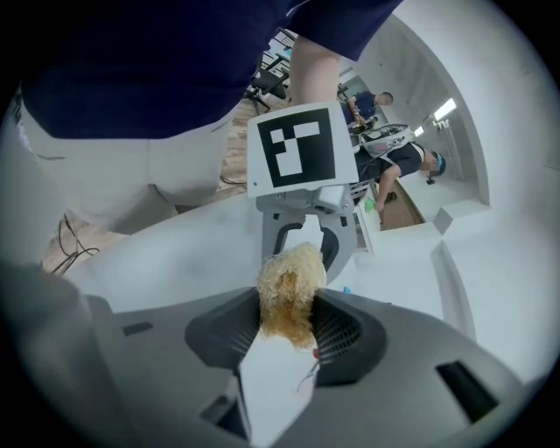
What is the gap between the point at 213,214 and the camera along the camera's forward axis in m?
0.269

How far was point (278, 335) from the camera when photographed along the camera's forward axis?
0.301 ft

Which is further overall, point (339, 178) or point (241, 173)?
point (241, 173)

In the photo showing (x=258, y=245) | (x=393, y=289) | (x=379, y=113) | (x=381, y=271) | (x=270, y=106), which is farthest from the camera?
(x=379, y=113)

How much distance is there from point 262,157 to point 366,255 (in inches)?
58.83

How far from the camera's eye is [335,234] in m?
0.139

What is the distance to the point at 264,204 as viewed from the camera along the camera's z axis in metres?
0.148

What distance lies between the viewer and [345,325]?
0.196 feet

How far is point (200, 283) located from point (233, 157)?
1.474 meters

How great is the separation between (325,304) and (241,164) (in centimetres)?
159.8

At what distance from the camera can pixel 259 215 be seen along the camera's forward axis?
350 millimetres

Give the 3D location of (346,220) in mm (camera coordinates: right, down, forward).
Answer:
(66, -2, 134)

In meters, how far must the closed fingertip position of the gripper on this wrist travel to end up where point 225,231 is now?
0.217

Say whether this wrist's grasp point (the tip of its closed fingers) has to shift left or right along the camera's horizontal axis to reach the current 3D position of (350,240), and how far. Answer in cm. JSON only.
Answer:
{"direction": "right", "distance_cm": 8.2}

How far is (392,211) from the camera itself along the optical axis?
7.336ft

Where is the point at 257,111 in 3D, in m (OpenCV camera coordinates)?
(-0.418, -1.726, 1.690)

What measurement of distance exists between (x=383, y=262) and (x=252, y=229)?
5.145ft

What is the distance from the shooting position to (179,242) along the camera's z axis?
21.3cm

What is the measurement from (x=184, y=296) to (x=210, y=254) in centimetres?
9.8

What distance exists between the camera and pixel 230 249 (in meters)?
0.279

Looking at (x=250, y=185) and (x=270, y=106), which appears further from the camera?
(x=270, y=106)

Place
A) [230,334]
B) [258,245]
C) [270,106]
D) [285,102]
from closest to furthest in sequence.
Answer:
[230,334]
[258,245]
[270,106]
[285,102]

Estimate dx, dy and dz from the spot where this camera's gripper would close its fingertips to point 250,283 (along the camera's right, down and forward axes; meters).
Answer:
(-0.073, 0.094, 0.184)

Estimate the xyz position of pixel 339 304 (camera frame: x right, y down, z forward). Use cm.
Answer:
(3.3, 5.0, 6.8)

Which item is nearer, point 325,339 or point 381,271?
point 325,339

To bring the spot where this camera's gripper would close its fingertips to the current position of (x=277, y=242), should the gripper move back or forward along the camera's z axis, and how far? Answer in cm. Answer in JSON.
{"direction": "forward", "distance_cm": 5.3}

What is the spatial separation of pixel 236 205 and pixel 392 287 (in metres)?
1.389
